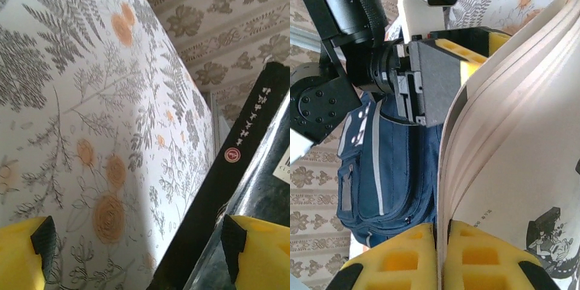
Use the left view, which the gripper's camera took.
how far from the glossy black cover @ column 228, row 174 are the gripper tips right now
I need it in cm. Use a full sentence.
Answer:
The distance separating the glossy black cover @ column 228, row 174 from the fingertips is 3.9cm.
